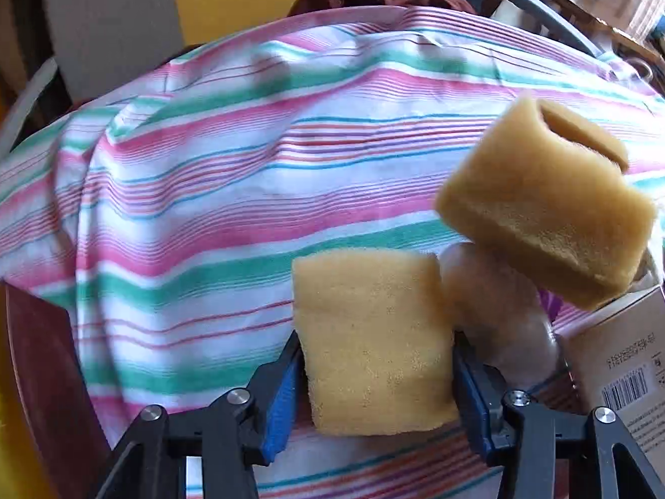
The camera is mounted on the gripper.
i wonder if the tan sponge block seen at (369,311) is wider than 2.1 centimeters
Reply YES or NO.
YES.
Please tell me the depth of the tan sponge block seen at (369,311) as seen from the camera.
10.3 centimeters.
